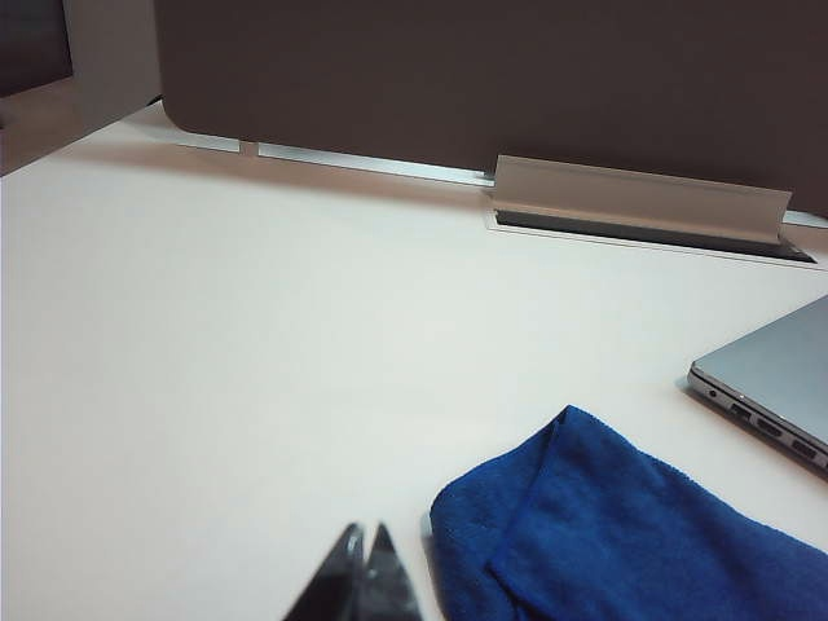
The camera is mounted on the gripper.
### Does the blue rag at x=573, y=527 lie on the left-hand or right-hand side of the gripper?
Pretty sure it's right.

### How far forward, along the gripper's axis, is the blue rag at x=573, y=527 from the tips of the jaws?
0.135 m or so.

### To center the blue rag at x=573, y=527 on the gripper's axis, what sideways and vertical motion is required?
It's 0.080 m to the right and 0.150 m down.

